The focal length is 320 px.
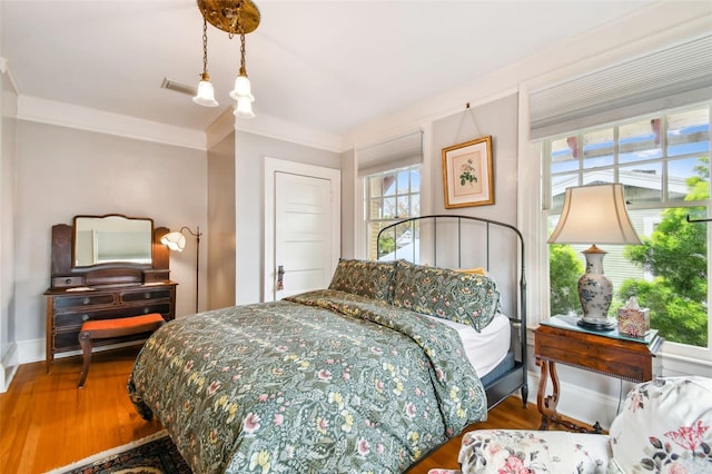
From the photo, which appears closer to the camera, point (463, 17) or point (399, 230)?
point (463, 17)

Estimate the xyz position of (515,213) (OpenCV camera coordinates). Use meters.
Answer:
(1.20, -0.18, 2.42)

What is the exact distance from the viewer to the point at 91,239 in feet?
10.8

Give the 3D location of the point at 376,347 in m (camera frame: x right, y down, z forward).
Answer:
(0.09, 0.50, 1.45)

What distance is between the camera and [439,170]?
9.64 feet

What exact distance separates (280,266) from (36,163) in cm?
252

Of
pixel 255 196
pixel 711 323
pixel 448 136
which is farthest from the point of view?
pixel 255 196

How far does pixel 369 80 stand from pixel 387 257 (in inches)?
66.6

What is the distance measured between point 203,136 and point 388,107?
2352 mm

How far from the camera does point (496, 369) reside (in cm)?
204

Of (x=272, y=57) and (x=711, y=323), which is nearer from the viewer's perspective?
(x=711, y=323)

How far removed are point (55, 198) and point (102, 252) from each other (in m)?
0.66

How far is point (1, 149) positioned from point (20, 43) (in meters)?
0.81

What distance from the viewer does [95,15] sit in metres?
1.91

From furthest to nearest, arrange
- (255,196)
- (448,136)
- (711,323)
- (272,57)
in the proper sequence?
(255,196) → (448,136) → (272,57) → (711,323)

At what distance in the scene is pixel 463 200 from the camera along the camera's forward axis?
2.73 m

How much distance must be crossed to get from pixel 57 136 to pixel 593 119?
459 centimetres

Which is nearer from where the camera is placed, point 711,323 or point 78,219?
point 711,323

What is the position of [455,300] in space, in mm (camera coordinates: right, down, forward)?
(619, 398, 2010)

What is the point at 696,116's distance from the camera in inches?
68.6

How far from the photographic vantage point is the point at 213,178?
387 centimetres

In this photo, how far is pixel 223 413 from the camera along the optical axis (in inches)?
42.9

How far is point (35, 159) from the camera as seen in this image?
3100mm
